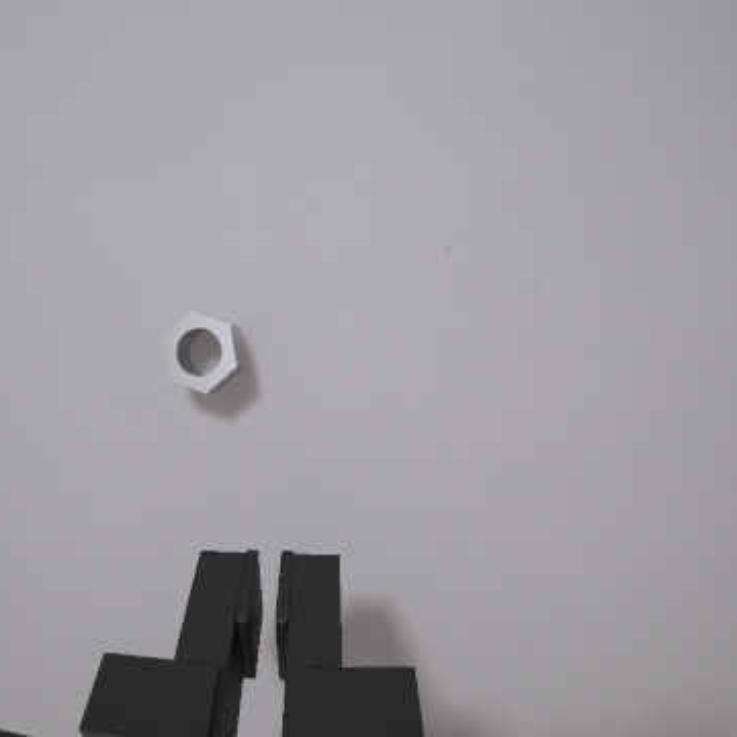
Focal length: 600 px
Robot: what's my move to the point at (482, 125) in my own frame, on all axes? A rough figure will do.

Move the gripper 48 mm right, 84 mm up and 54 mm forward.

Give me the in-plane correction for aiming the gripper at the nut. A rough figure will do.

Shift 21 mm left and 34 mm up.

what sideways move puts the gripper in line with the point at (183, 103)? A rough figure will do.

From here, 25 mm left.

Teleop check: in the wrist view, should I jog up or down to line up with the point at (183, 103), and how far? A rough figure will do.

Jog 90 mm up.

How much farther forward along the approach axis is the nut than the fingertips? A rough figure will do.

Close to 36 mm.

